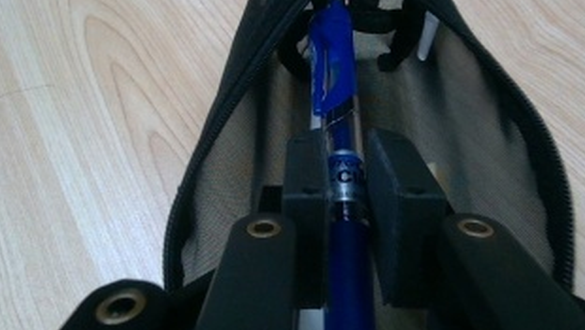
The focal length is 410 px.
farthest of point [434, 295] and point [189, 129]	Point [189, 129]
closest to lens, point [46, 310] or point [16, 29]	Point [46, 310]
point [44, 278] range from camera	0.174 meters
distance from camera to point [80, 238]	0.179 meters
direct distance point [16, 29]–point [44, 278]	0.145 meters
distance camera to point [12, 263]	0.178 meters
